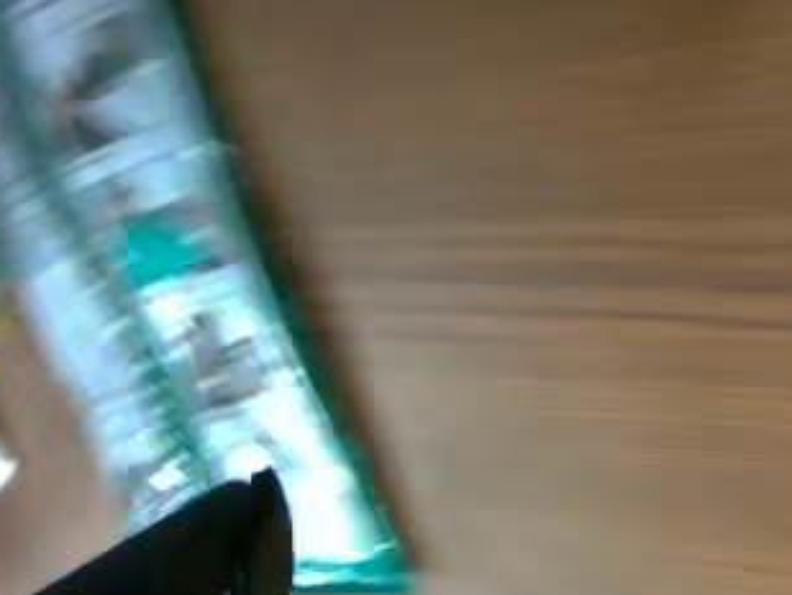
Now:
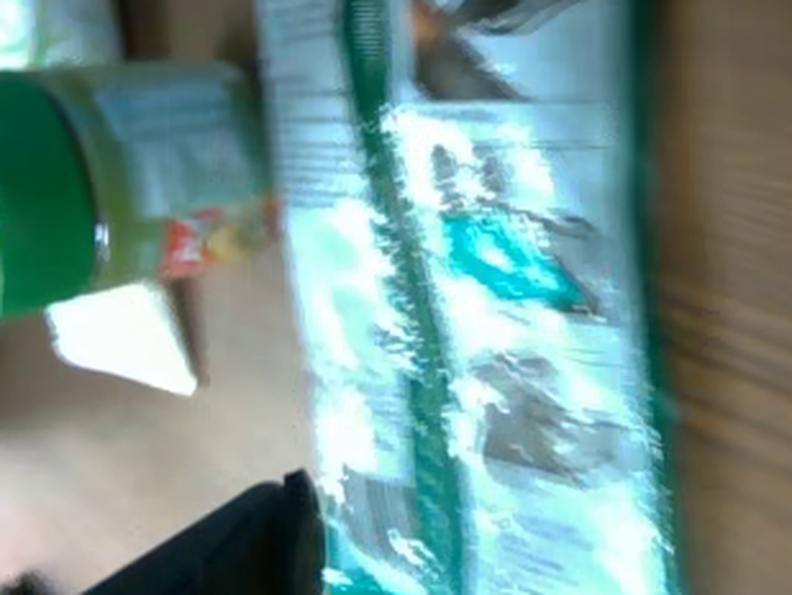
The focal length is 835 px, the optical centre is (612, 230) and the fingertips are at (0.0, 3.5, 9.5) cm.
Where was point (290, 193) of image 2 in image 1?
[19, 266]
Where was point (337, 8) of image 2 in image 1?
[3, 117]
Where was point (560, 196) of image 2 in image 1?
[178, 187]
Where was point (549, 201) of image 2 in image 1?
[174, 193]
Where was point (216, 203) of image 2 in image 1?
out of view
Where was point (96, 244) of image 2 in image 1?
out of view
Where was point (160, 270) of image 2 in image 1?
out of view
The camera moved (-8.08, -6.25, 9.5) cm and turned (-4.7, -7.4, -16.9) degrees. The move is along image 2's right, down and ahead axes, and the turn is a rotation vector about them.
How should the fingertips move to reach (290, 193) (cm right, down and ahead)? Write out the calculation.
In image 1: (19, 266)
Lens distortion: small
Without the rotation = (19, 266) rotated by (4.7, 7.4, 16.9) degrees = (187, 51)
Shift in y = 51 - 193 = -142 px
Pixels from centre = 51 - 230 = -179 px
Depth = (focal length * move down - pixels from centre * move ahead) / shift = (835 * (-6.25) - (-179) * 9.5) / (-142) = (-5218.75 - (-1700.5)) / (-142) = -3518.25 / (-142) = 24.8 cm
Right of the camera = (x - centre x) * depth / focal length = (290 - 612) * 24.8 / 835 = -9.6 cm
Down from the camera = (y - centre y) * depth / focal length = (193 - 230) * 24.8 / 835 = -1.1 cm
From the fingertips = (right, down, depth) - fingertips = (-9.6, -1.1, 24.8) - (0.0, 3.5, 9.5) = (-9.6, -4.6, 15.3) cm
Is that point where the fingertips would close? no
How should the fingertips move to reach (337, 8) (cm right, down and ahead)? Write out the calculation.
In image 1: (3, 117)
Lens distortion: small
Without the rotation = (3, 117) rotated by (4.7, 7.4, 16.9) degrees = (206, -90)
Shift in x = 206 - 337 = -131 px
Pixels from centre = 206 - 612 = -406 px
Depth = (focal length * move right - pixels from centre * move ahead) / shift = (835 * (-8.08) - (-406) * 9.5) / (-131) = (-6746.8 - (-3857)) / (-131) = -2889.8 / (-131) = 22.1 cm
Right of the camera = (x - centre x) * depth / focal length = (337 - 612) * 22.1 / 835 = -7.3 cm
Down from the camera = (y - centre y) * depth / focal length = (8 - 230) * 22.1 / 835 = -5.9 cm
From the fingertips = (right, down, depth) - fingertips = (-7.3, -5.9, 22.1) - (0.0, 3.5, 9.5) = (-7.3, -9.4, 12.6) cm
Is that point where the fingertips would close? no
